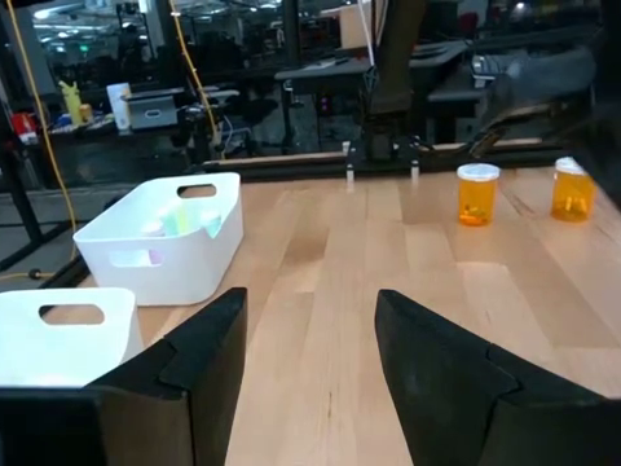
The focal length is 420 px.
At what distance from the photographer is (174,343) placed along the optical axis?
0.072 metres

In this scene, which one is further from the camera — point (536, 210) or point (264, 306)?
point (536, 210)

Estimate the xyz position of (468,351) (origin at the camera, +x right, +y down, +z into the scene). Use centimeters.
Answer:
(2.7, 2.0, 7.3)

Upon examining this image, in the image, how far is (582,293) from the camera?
397 millimetres

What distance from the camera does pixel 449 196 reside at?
0.639 metres

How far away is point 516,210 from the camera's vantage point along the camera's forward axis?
570mm

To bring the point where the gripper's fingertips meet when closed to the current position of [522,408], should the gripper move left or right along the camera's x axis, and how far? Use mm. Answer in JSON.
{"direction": "right", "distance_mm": 26}

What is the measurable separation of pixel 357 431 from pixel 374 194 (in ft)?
1.464

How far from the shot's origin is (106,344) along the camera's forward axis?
1.056 ft

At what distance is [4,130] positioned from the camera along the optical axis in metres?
2.060

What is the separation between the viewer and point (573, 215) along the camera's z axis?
525 mm

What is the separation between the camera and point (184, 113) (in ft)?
6.383

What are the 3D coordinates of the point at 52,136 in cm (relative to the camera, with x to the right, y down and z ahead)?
(-131.5, -49.2, 202.5)

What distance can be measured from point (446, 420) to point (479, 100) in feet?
3.435

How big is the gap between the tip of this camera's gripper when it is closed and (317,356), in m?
0.249

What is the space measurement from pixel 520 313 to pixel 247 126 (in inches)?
108.26

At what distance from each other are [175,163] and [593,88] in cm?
297.3

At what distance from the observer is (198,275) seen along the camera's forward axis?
0.414m

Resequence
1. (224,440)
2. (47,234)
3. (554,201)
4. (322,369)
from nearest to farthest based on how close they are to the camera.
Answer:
1. (224,440)
2. (322,369)
3. (554,201)
4. (47,234)

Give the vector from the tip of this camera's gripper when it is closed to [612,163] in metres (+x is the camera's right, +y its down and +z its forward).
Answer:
(0.153, -0.055, 0.116)

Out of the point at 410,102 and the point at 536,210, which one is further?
the point at 410,102

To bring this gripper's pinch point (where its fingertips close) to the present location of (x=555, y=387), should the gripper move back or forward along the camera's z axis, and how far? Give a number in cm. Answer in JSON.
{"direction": "back", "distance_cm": 4.8}

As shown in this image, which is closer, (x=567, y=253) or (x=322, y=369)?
(x=322, y=369)

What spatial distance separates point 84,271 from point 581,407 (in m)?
0.550

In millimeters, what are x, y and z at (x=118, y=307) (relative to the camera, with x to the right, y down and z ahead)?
(-146, 56, 305)

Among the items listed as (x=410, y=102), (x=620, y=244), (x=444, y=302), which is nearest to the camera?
(x=444, y=302)

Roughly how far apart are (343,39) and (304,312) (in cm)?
131.0
